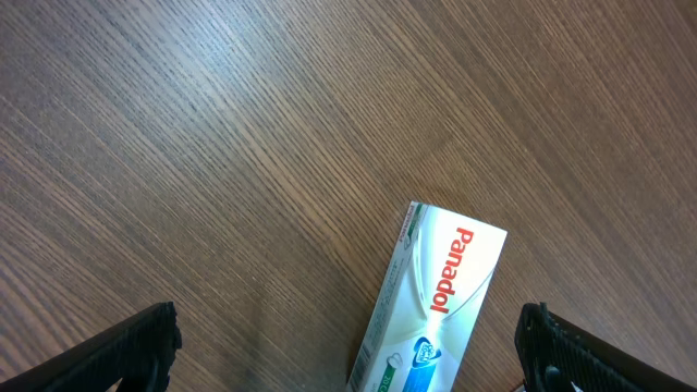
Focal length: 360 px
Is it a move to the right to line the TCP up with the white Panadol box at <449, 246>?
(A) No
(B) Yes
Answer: B
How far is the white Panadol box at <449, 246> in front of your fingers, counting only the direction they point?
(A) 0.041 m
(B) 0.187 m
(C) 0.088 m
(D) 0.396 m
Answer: C
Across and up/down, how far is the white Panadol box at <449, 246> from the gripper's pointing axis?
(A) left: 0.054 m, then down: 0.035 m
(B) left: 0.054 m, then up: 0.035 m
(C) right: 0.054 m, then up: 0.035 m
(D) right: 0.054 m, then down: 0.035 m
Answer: D
